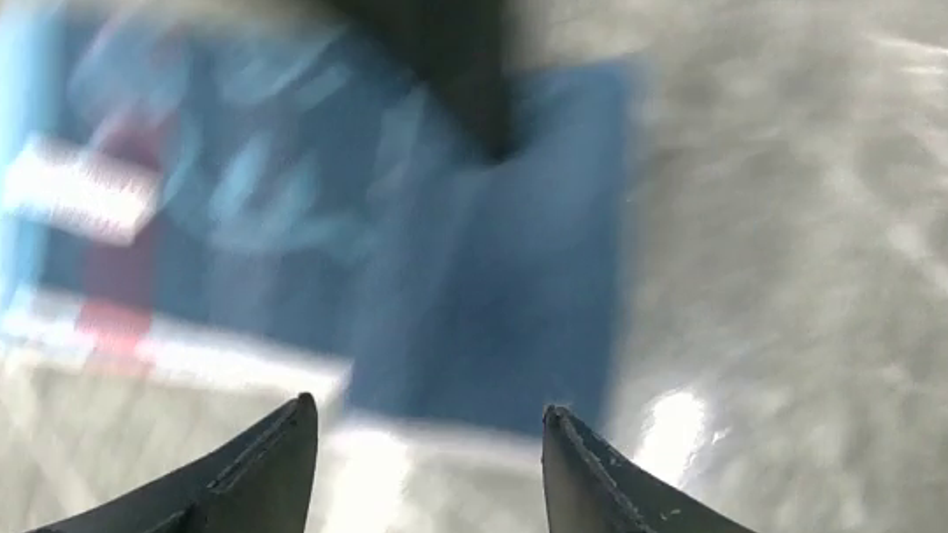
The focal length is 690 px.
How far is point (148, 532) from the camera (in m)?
0.077
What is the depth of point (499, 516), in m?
0.260
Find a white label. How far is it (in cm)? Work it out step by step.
Position in the image: (90, 193)
Opposite edges: (69, 230), (94, 151)
Size in the image = sqrt((94 - 69)^2 + (230 - 151)^2) = 83 px
Real size: about 3.2 cm
Distance = focal length * real size / size in the image = 690 * 3.2 / 83 = 26.6 cm
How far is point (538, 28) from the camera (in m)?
0.246
